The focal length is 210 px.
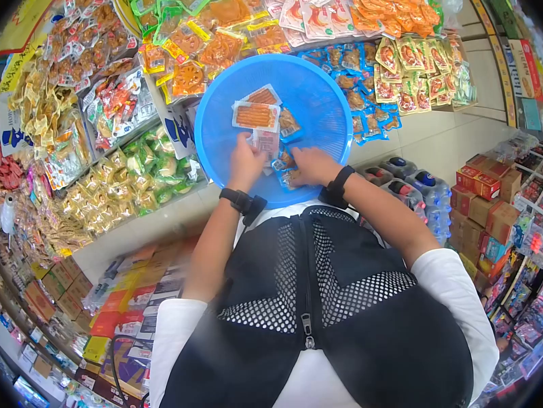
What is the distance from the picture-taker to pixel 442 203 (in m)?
0.852

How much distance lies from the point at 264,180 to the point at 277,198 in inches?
3.05

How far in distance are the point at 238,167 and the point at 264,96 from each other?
219mm

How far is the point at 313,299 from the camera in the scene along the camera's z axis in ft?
0.741

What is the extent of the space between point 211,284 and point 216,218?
5.02 inches

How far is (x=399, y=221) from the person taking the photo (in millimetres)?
318

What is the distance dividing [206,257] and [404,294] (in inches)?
13.06

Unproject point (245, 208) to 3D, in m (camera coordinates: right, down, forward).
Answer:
(-0.055, 0.010, 0.439)

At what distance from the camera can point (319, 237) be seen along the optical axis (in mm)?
314

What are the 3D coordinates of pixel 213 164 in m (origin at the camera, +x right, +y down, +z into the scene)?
(-0.152, -0.103, 0.530)

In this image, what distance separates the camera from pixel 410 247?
30.8 centimetres

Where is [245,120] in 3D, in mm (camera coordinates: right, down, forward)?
(-68, -215, 510)

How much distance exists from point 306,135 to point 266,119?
11.5 cm

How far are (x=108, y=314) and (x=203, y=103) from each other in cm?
131.3

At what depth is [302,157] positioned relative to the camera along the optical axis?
46.1 cm

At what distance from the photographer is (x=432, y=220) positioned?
0.910 metres

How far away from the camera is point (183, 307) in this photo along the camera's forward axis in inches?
10.92

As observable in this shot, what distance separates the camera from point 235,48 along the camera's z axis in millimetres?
351
